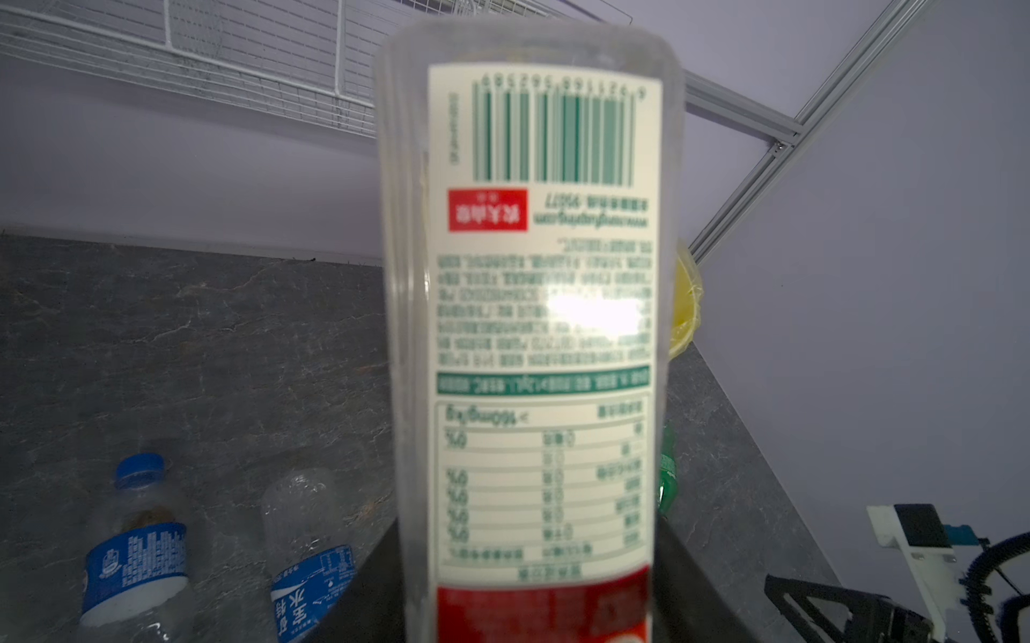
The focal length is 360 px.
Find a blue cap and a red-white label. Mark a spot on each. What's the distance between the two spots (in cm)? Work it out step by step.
Blue cap: pixel (141, 470), depth ≈ 32.2 cm
Red-white label: pixel (484, 210), depth ≈ 5.8 cm
Difference in the image plane ≈ 36.3 cm
Depth difference = 32.2 - 5.8 = 26.4 cm
Total distance = √(difference in the image plane² + depth difference²) = √(36.3² + 26.4²) = 44.9 cm
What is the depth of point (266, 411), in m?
0.422
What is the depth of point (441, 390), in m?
0.062
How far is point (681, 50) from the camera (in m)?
0.520
